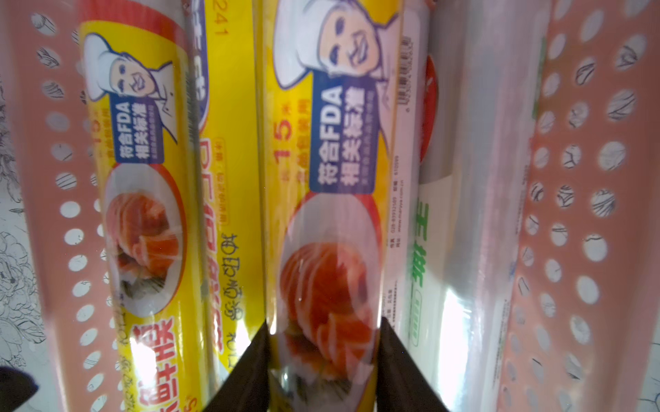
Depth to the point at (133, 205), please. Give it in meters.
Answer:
0.106 m
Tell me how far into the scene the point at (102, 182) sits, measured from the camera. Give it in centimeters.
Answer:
10.6 cm
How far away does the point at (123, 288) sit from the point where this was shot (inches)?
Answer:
4.3 in
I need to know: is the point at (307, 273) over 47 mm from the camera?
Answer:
Yes
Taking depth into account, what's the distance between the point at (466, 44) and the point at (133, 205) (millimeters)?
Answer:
163 mm
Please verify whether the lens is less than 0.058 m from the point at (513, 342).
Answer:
No
